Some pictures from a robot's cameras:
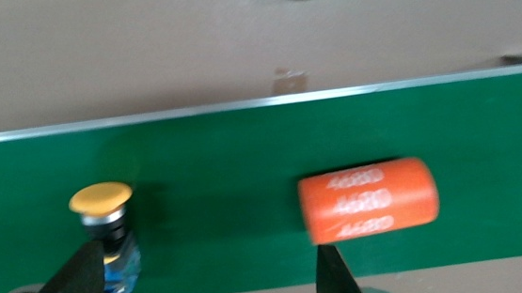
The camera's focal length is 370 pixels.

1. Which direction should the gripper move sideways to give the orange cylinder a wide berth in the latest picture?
left
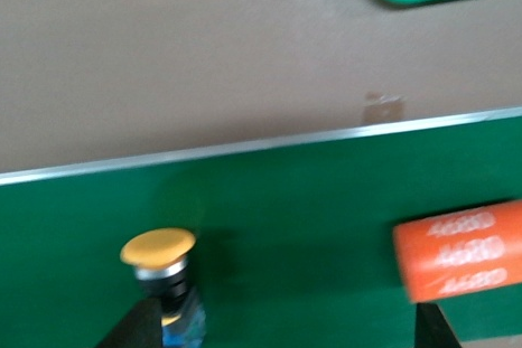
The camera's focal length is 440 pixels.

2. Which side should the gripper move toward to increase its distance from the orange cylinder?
left
